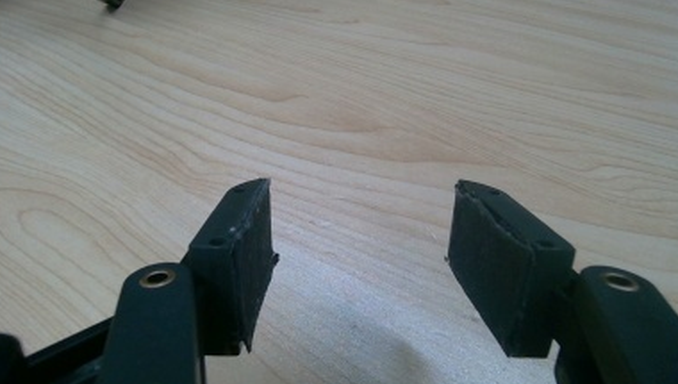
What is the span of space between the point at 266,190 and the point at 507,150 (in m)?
0.132

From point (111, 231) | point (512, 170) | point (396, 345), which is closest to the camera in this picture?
point (396, 345)

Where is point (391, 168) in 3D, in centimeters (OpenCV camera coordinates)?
(2.4, -1.0, 17.7)

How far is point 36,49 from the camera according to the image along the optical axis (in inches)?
9.65

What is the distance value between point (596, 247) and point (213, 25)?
26.0 cm

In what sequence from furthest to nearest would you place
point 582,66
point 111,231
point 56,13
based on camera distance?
point 56,13
point 582,66
point 111,231

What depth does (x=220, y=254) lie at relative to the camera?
0.071m

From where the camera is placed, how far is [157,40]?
254 millimetres

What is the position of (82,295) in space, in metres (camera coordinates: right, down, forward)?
(-0.090, 0.037, 0.133)

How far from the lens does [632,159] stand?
0.605 feet

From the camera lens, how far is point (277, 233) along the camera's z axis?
15.2cm

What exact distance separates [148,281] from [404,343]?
86mm

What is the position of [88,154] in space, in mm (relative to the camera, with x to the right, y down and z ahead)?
(-119, -18, 180)

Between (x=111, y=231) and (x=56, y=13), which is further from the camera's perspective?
(x=56, y=13)

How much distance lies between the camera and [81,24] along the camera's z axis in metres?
0.268

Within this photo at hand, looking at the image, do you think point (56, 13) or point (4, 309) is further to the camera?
point (56, 13)

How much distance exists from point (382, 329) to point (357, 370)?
16mm

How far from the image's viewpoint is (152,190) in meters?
0.166

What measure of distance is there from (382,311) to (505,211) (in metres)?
0.064

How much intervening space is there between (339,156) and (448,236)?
0.203 ft

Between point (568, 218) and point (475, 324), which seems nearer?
point (475, 324)

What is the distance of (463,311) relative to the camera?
132 mm

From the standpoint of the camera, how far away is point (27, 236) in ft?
0.490
